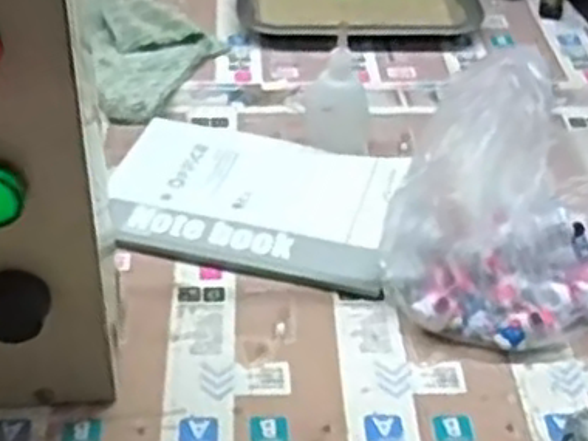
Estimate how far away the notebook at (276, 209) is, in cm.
64.1
